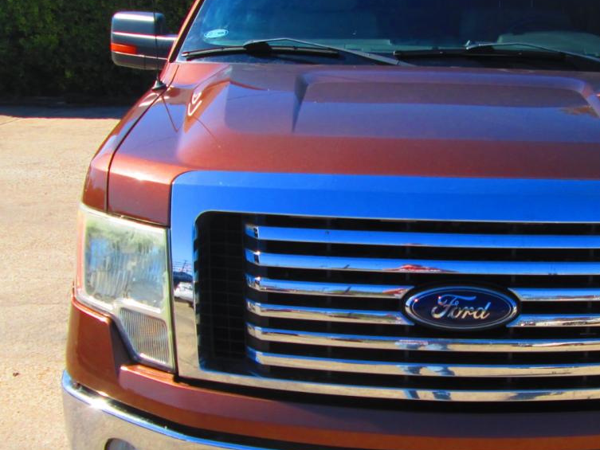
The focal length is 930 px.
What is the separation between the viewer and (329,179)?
2076 mm

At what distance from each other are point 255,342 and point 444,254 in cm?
50

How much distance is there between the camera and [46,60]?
12364mm

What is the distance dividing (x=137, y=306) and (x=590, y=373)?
3.54 ft

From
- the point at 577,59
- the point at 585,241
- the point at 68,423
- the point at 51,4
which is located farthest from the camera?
the point at 51,4

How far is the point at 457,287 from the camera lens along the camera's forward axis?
2050mm

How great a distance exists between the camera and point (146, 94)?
318 cm

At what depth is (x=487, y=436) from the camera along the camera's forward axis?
6.68 ft

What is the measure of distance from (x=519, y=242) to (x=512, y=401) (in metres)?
0.38

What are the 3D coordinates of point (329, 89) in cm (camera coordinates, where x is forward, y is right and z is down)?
(268, 9, -39)

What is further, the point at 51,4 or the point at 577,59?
the point at 51,4

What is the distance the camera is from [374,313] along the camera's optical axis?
209cm

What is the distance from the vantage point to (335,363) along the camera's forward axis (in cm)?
214

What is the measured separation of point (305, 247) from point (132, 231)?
0.43 m

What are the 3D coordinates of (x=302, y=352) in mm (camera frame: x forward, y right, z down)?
(2164, 6, 296)

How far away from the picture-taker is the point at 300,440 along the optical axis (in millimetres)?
2091

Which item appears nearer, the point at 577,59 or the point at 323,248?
the point at 323,248

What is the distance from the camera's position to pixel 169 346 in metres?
2.22

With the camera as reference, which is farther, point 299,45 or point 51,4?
point 51,4

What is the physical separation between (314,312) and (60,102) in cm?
1100

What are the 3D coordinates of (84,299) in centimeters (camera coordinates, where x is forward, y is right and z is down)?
(240, -54, 19)

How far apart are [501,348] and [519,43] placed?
1.56 m

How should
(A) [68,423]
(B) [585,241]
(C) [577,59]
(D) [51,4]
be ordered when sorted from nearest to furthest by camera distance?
(B) [585,241]
(A) [68,423]
(C) [577,59]
(D) [51,4]
